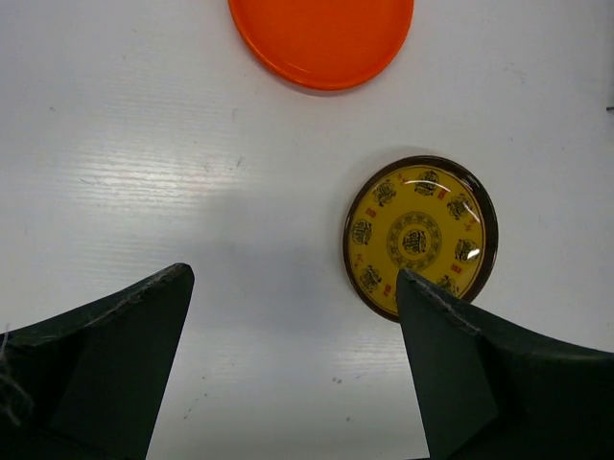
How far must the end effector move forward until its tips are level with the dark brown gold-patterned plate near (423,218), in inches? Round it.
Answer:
6 inches
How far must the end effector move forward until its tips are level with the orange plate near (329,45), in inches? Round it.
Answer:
9 inches
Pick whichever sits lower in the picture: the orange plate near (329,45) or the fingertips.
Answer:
the fingertips
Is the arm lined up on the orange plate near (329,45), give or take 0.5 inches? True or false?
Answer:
false
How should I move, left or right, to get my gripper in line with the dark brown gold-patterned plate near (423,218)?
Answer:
right
